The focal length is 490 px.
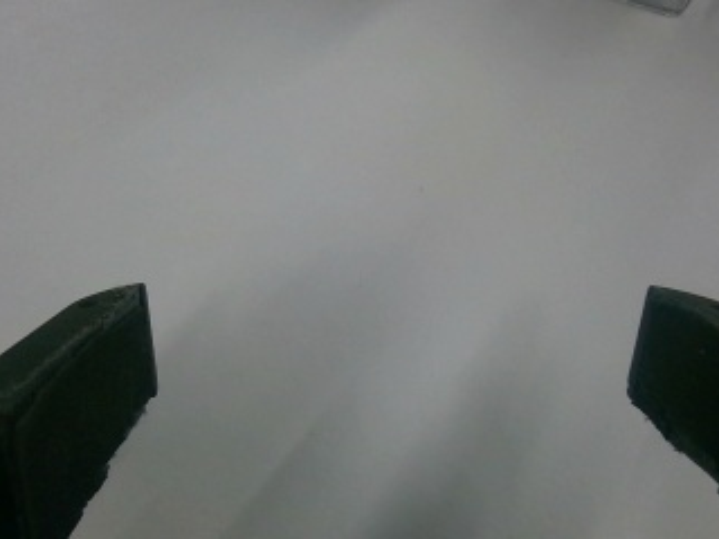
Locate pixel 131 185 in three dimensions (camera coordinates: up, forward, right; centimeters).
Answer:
(3.4, 19.6, -9.3)

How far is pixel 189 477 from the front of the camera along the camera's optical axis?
13.4 centimetres

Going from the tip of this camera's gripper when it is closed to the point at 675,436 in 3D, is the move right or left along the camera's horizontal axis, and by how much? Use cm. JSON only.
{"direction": "right", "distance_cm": 4.6}

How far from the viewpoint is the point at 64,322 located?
7.2 cm

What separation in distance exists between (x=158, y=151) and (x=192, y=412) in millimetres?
119

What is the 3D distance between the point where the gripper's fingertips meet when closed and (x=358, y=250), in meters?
0.07

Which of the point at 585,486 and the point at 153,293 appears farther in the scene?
the point at 153,293

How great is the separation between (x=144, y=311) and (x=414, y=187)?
0.14 meters

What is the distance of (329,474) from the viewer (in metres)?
0.14

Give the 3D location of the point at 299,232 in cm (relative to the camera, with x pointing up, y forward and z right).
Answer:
(1.4, 18.4, -2.3)

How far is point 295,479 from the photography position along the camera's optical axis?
13.5 cm

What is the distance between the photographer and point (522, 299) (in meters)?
0.17

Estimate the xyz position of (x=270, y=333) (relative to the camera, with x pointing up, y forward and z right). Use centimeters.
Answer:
(-2.1, 16.0, -2.9)

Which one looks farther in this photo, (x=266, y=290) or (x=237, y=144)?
(x=237, y=144)

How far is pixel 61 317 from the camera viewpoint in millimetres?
74

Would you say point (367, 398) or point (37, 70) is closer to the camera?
point (367, 398)

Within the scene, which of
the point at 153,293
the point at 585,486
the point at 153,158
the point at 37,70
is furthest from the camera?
the point at 37,70

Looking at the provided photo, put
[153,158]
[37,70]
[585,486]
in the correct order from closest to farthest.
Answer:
[585,486] < [153,158] < [37,70]

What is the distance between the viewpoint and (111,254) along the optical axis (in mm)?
177

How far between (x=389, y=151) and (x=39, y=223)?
14.3cm

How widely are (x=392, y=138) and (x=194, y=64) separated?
11.3cm

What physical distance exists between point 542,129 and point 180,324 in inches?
6.80

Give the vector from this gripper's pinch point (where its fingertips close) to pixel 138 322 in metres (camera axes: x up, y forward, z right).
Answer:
(-0.001, -0.033, -0.044)

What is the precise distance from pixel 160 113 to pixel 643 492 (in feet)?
0.76

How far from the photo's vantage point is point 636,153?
0.21m

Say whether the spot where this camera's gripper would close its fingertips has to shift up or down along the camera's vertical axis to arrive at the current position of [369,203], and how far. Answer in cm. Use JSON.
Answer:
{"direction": "up", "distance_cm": 3.4}

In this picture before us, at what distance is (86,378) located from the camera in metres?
0.07
